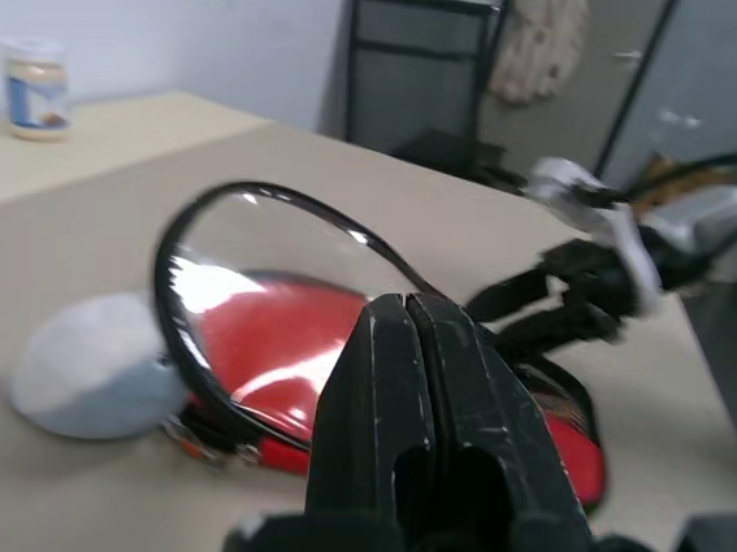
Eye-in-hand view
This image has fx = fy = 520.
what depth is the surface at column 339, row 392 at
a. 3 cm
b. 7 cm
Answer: b. 7 cm
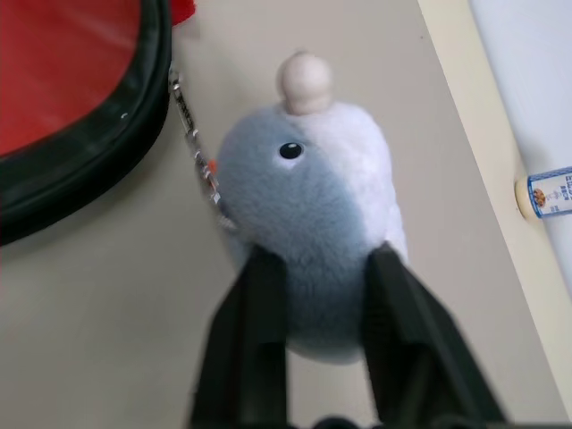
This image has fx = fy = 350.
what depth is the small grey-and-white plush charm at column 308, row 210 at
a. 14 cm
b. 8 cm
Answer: b. 8 cm
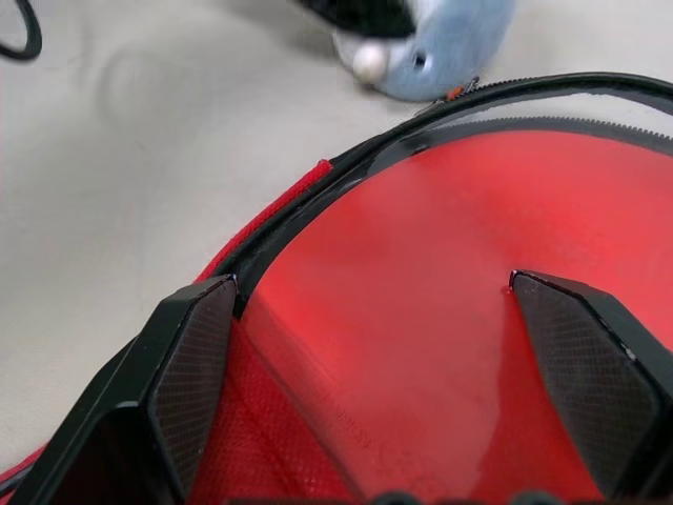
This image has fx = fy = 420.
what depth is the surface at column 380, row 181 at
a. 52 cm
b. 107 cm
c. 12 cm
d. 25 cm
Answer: c. 12 cm
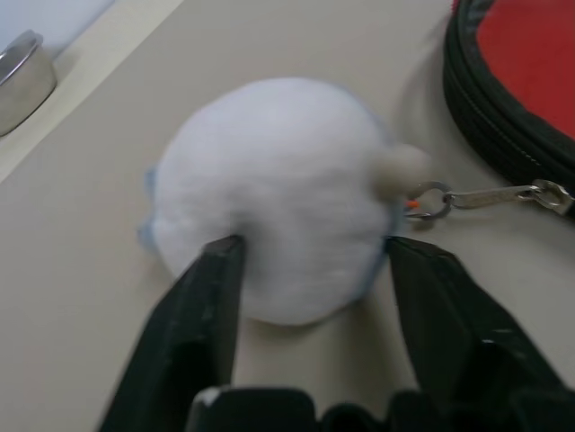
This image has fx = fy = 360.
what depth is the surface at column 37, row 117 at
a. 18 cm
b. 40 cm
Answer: b. 40 cm
